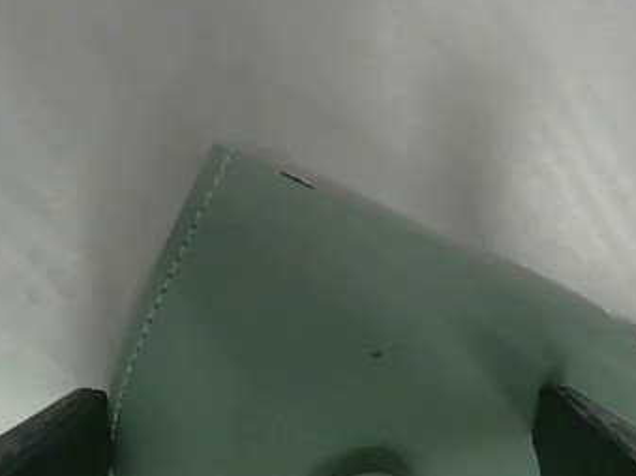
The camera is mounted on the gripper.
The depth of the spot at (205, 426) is 5.4 inches.
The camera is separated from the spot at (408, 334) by 5.4 inches.
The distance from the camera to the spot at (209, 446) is 5.5 inches.
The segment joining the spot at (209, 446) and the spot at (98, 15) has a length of 2.9 inches.
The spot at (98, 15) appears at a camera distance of 5.4 inches.
